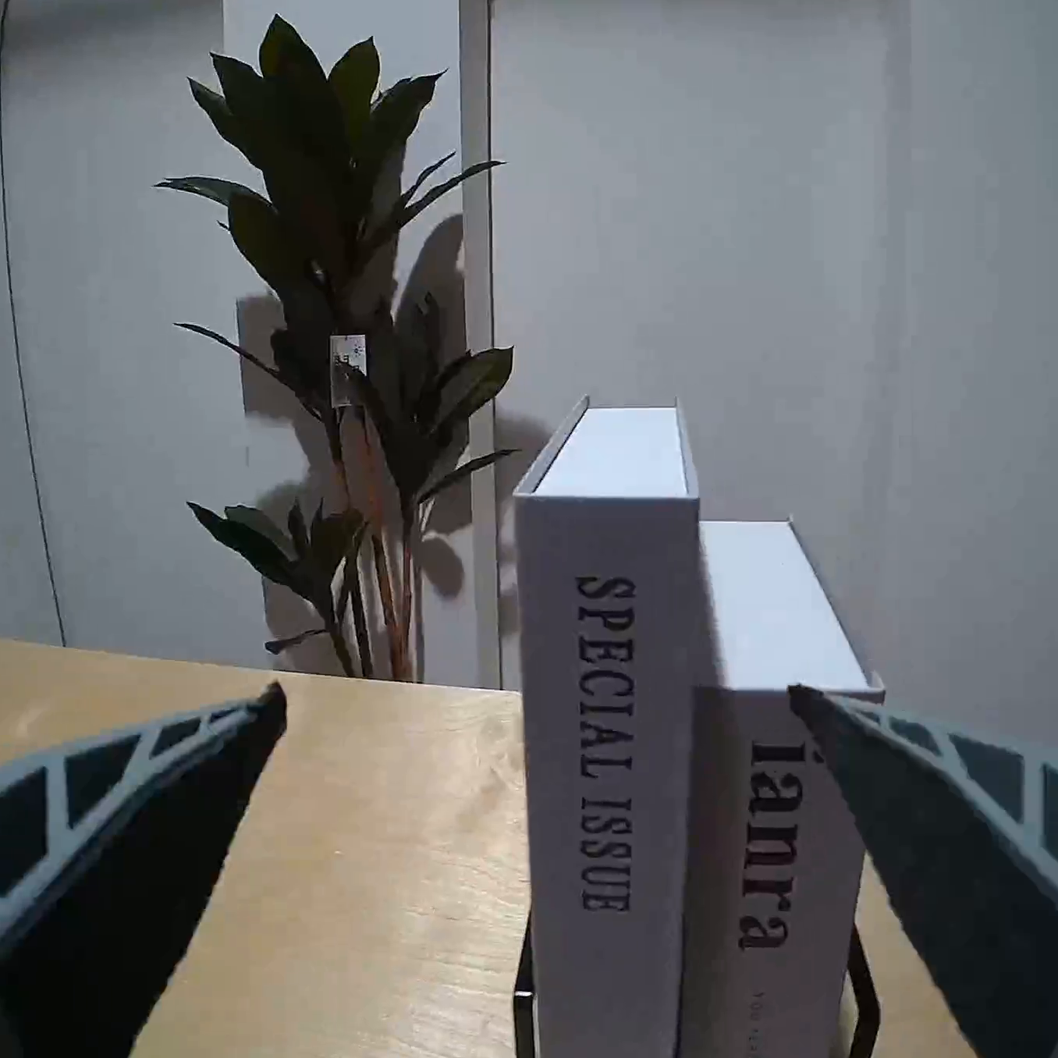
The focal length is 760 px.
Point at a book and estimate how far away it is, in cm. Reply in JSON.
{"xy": [605, 511], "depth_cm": 16.1}
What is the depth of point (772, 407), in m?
1.582
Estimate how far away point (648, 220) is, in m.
1.535
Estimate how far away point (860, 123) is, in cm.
141.4
